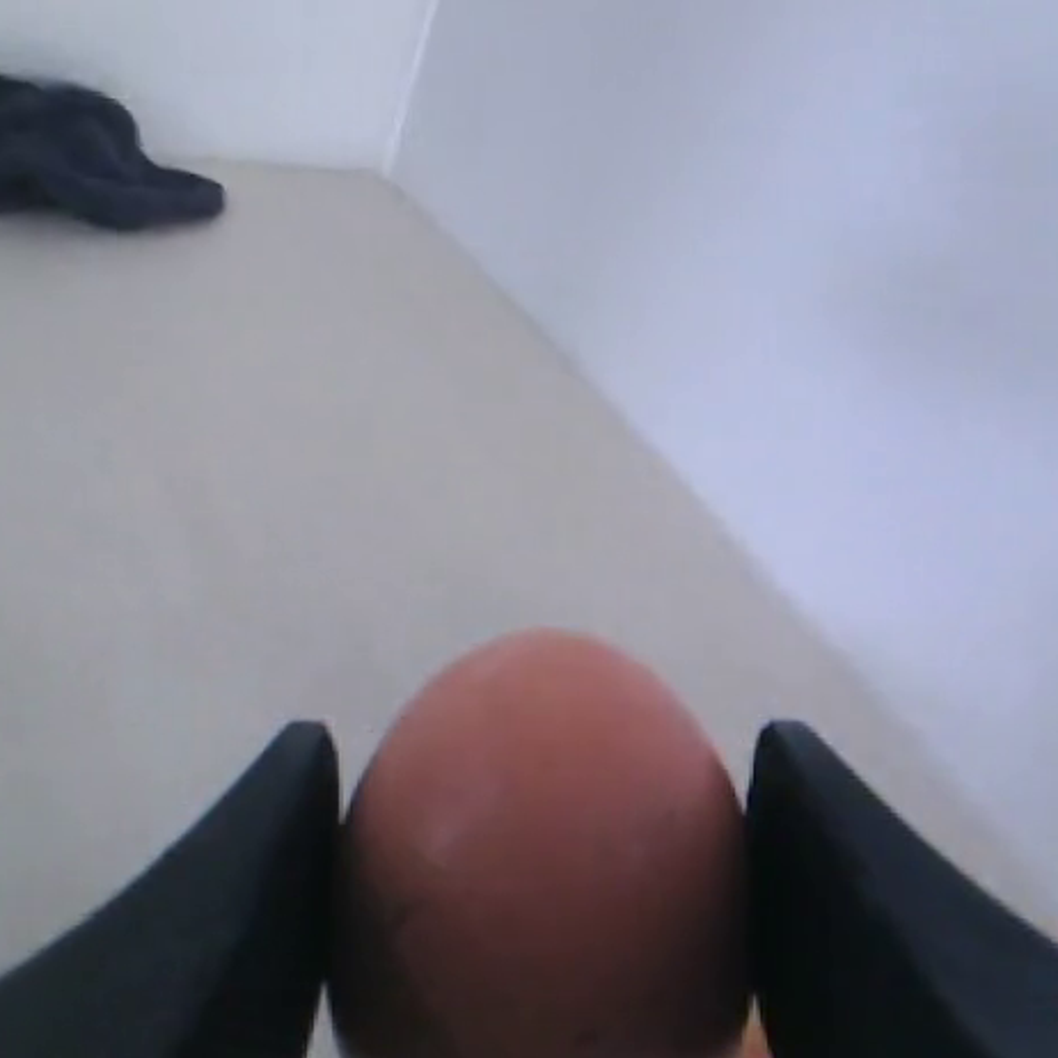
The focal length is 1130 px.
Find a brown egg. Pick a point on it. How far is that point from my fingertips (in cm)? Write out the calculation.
Where the fingertips would meet: pixel (547, 801), depth ≈ 12.0 cm
Brown egg: pixel (539, 944), depth ≈ 8.9 cm
Ahead = object depth - fingertip depth = 8.9 - 12.0 = -3.1 cm
Right of the fingertips ≈ 0.0 cm
Down from the fingertips ≈ 0.3 cm
Total distance = √(ahead² + right² + down²) = √((-3.1)² + 0.0² + 0.3²) = 3.1 cm
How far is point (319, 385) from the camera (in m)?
0.646
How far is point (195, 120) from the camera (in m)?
0.794
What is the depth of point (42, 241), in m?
0.665
